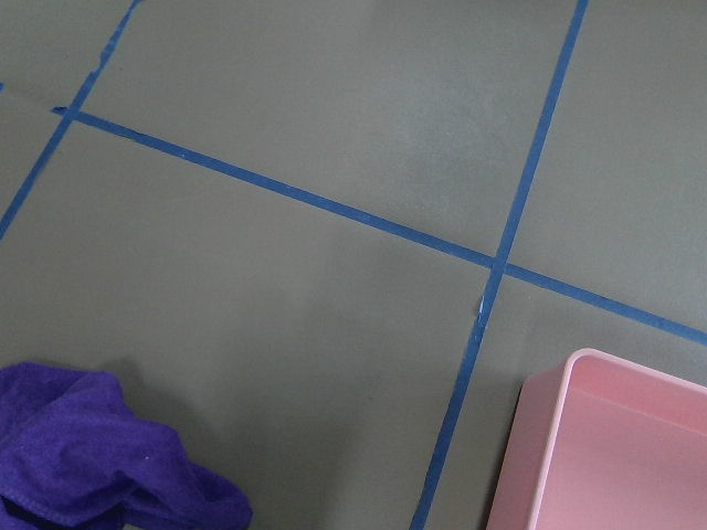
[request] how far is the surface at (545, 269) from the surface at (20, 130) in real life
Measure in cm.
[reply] ~47.5cm
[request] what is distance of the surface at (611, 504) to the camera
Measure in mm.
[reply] ~377mm
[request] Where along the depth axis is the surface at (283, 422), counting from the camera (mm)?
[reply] ~393mm
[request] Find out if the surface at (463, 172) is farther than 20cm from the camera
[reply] yep
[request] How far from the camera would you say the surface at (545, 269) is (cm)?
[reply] ~42.7cm
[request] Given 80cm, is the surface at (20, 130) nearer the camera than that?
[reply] yep
